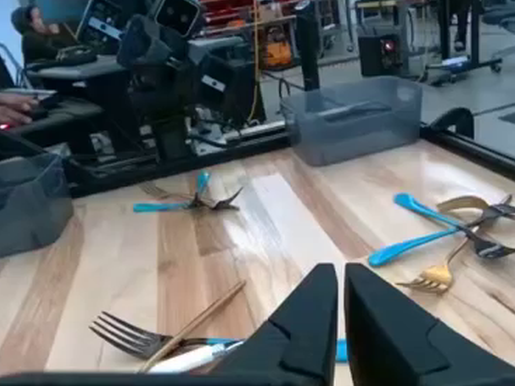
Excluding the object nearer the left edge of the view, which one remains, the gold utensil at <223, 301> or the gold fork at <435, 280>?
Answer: the gold fork
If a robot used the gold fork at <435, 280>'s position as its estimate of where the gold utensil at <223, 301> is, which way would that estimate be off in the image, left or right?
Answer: right
